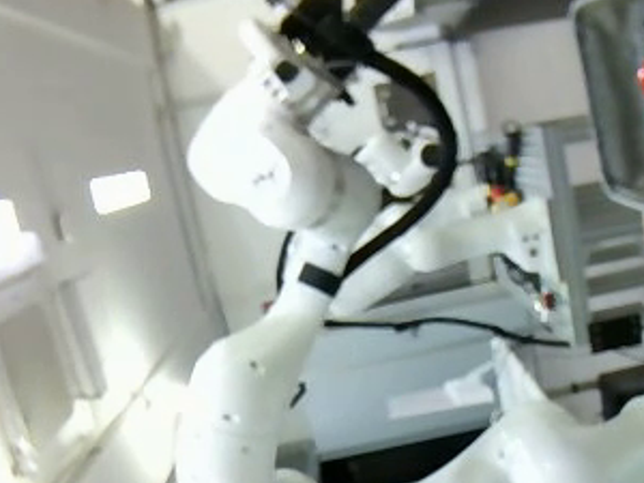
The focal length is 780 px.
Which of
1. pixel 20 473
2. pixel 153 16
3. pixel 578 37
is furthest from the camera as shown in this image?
pixel 153 16

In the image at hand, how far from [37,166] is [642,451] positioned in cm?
312.0

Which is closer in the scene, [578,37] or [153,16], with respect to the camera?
[578,37]

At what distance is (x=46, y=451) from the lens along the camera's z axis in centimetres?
278.2

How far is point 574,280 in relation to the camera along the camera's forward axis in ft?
6.814

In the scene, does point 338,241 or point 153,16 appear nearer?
point 338,241

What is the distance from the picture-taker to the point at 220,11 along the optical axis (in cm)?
594.0

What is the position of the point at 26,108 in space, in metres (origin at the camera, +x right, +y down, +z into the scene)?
(-1.327, -0.624, 3.359)

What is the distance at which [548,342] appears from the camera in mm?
2257

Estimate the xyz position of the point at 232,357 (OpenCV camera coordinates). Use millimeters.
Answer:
(-90, 114, 780)

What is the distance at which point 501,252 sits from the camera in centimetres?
226.3

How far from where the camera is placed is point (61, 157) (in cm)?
366.6

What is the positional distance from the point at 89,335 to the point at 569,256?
2242mm

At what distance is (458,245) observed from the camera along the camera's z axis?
7.124 feet

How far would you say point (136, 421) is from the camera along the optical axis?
12.217 feet

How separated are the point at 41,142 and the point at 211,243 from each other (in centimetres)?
239.1

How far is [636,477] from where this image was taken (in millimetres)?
750

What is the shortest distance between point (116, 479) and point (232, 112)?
2.873m

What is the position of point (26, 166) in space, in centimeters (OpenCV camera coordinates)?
(-128.3, -35.4, 326.8)

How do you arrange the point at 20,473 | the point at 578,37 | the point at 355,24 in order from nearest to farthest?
the point at 355,24, the point at 578,37, the point at 20,473

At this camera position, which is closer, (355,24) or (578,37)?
(355,24)

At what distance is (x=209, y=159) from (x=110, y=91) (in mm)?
4034

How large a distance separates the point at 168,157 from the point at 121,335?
2.000m
